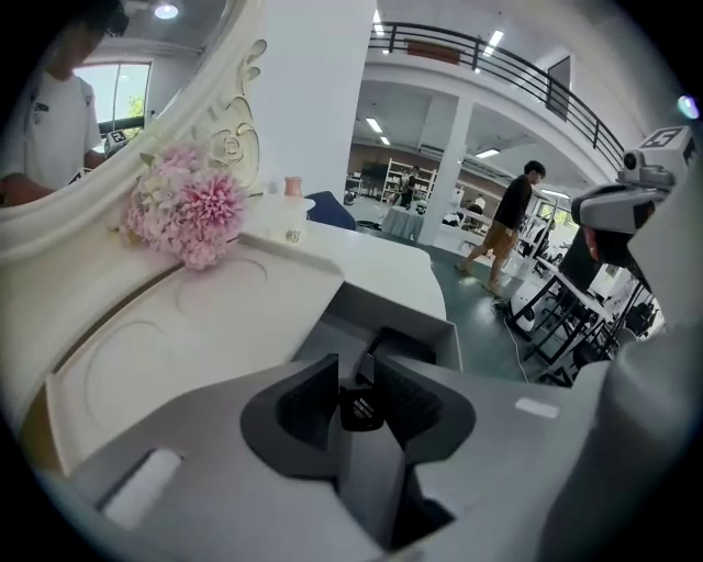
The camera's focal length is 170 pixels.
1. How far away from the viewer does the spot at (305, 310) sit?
11.6 cm
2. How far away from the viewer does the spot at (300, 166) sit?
43.4 cm
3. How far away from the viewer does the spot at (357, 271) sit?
29.8 cm
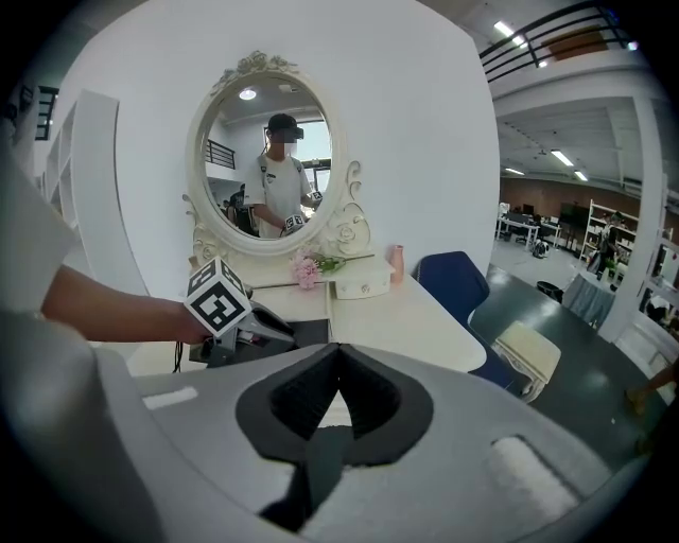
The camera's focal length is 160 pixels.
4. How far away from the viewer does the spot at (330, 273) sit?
46.7 cm
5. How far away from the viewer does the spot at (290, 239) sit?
51.2 cm
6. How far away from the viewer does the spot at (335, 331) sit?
37.6 cm
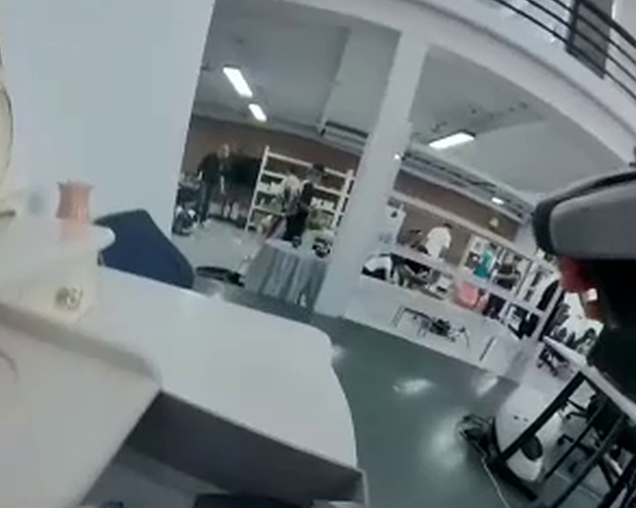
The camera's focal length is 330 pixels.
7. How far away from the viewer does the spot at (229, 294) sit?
274.9 cm
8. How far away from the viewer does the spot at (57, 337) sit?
13.0 cm
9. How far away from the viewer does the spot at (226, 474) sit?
15.0 cm
